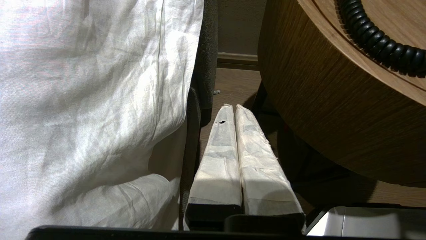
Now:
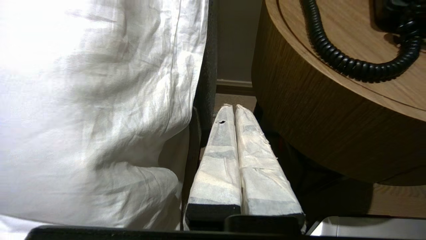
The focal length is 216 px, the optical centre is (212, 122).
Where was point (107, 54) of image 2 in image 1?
[60, 47]
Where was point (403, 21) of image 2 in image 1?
out of view
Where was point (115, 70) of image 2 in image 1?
[75, 68]
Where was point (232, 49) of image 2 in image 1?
[234, 18]
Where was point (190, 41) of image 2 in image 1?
[182, 17]
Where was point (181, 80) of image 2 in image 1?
[172, 70]
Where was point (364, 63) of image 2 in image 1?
[418, 51]
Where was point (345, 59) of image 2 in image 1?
[390, 45]
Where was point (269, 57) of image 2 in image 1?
[283, 37]
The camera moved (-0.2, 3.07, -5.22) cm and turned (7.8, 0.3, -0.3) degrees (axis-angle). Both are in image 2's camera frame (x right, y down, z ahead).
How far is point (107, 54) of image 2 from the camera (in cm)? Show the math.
In image 1: (60, 47)
Lens distortion: small
With the camera's turn undone = (60, 47) rotated by (-7.8, -0.3, 0.3) degrees = (64, 78)
Disparity in x = 64 - 107 = -43 px
Pixels from centre = 64 - 212 = -148 px
Depth = (focal length * move right - pixels from centre * move ahead) / disparity = (216 * (-0.2) - (-148) * (-5.22)) / (-43) = (-43.2 - 772.56) / (-43) = -815.76 / (-43) = 19.0 cm
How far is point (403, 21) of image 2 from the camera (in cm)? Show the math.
In image 1: out of view, so can't triangulate
Depth by eye ≈ 24.1 cm
